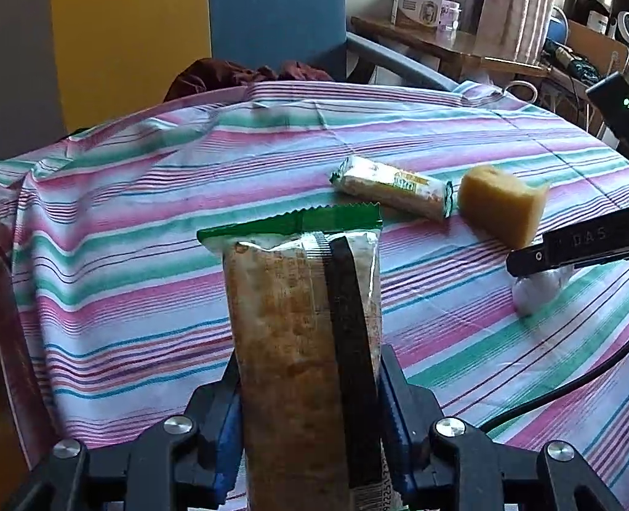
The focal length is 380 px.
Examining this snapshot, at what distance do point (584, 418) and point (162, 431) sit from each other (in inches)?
9.25

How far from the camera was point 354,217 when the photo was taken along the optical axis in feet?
0.38

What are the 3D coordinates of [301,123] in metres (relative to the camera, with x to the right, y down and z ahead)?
(-0.015, -0.150, 0.411)

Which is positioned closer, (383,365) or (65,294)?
(383,365)

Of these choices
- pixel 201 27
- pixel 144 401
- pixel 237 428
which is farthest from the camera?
pixel 201 27

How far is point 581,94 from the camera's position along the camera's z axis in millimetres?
1272

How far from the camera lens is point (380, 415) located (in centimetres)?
9.5

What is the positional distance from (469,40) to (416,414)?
4.466 feet

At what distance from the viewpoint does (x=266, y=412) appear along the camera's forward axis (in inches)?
3.71

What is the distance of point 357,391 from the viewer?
0.10 metres

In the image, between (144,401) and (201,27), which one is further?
(201,27)

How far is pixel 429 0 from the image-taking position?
3.212 feet

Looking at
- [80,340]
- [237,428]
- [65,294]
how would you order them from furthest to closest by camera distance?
[65,294], [80,340], [237,428]

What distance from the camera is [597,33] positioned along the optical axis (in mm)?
1363

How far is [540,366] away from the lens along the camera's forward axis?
0.21m

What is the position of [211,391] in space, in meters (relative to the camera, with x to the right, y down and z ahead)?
(-0.027, 0.035, 0.091)

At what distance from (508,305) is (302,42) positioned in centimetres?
86.4

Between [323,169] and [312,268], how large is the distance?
10.51 inches

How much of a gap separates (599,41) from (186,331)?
2347 mm

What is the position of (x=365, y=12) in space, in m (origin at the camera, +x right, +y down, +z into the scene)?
(0.186, -0.882, 1.157)

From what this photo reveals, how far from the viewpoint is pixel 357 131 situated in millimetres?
427

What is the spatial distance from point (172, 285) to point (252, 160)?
17.0 cm

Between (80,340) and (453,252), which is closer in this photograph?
(80,340)
